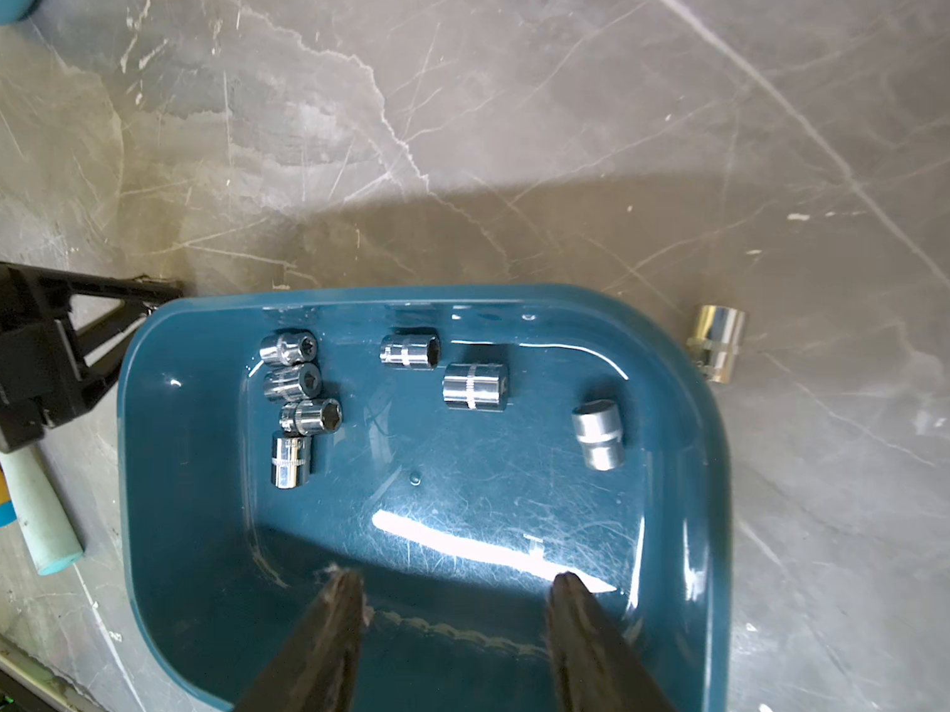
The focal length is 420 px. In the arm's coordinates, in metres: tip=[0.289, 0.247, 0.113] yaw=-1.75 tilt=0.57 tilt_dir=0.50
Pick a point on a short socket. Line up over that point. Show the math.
Short socket: pixel (595, 418)
Going straight down, the gripper lands at: (530, 465)
Offset right in the picture ~ 0.028 m
Offset up in the picture ~ 0.024 m
Picture right, in the arm's axes = (cos(yaw), sin(yaw)) = (cos(-1.75), sin(-1.75)) = (-0.178, -0.984)
Picture up, in the arm's axes = (-sin(yaw), cos(yaw)) = (0.984, -0.178)
Move = offset right * picture right + offset up * picture up = 0.028 * (-0.178, -0.984) + 0.024 * (0.984, -0.178) = (0.019, -0.032) m
New position = tip + move = (0.289, 0.247) + (0.019, -0.032) = (0.308, 0.215) m
Length of the move = sqrt(0.019**2 + (-0.032)**2) = 0.037 m
Lined up already (within 0.02 m)? 0.037 >= 0.02, so no
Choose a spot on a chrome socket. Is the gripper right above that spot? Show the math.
Chrome socket: pixel (474, 385)
Going straight down, the gripper lands at: (530, 465)
Offset right in the picture ~ -0.021 m
Offset up in the picture ~ 0.035 m
Picture right, in the arm's axes = (cos(yaw), sin(yaw)) = (cos(-1.75), sin(-1.75)) = (-0.178, -0.984)
Picture up, in the arm's axes = (-sin(yaw), cos(yaw)) = (0.984, -0.178)
Move = offset right * picture right + offset up * picture up = -0.021 * (-0.178, -0.984) + 0.035 * (0.984, -0.178) = (0.038, 0.014) m
New position = tip + move = (0.289, 0.247) + (0.038, 0.014) = (0.327, 0.261) m
Length of the move = sqrt(0.038**2 + 0.014**2) = 0.040 m
Lined up (within 0.02 m)? 0.040 >= 0.02, so no
